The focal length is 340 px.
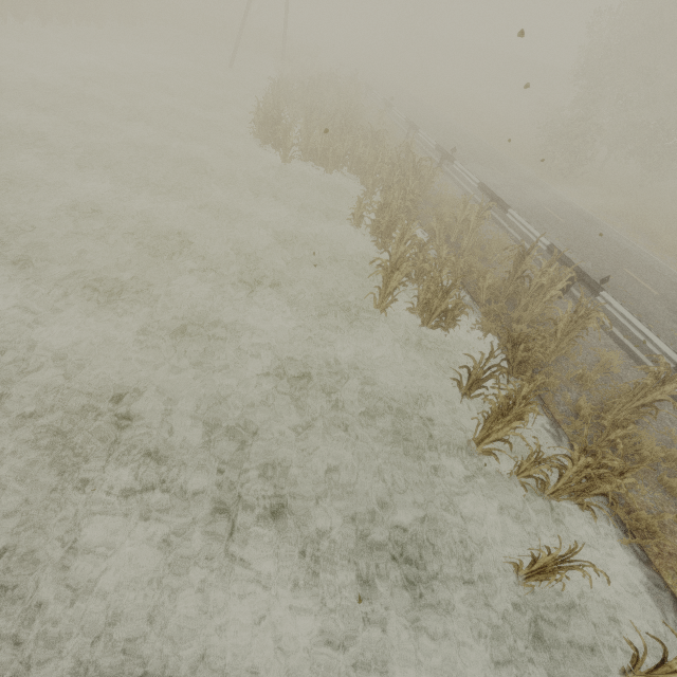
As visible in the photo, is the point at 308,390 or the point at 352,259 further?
the point at 352,259

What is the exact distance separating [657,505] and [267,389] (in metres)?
7.11

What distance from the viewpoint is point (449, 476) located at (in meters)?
5.93

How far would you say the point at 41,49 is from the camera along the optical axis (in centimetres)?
1827

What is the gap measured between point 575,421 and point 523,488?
180 cm

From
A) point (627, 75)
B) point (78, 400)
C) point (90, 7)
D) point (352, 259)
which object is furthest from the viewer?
point (90, 7)

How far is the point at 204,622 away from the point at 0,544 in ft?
8.43

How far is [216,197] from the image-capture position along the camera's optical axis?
1131cm

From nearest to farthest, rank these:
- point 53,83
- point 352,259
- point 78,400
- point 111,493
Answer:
point 111,493 → point 78,400 → point 352,259 → point 53,83

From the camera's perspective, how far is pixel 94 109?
46.3ft

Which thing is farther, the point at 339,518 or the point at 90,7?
the point at 90,7

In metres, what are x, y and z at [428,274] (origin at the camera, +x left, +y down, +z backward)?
(-2.28, -1.61, -8.52)

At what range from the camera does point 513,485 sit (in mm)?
5883

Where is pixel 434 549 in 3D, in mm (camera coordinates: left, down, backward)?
(-1416, 3122, -5008)

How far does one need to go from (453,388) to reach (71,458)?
6895mm

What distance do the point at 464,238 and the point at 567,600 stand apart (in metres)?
9.06

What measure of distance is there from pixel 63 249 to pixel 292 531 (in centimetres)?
808

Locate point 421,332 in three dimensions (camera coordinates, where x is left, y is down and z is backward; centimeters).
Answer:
(-207, -15, -845)

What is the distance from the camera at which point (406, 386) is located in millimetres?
7227

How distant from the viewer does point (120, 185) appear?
34.1 ft

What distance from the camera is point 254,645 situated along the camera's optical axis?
3842mm

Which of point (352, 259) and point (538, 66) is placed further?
point (538, 66)
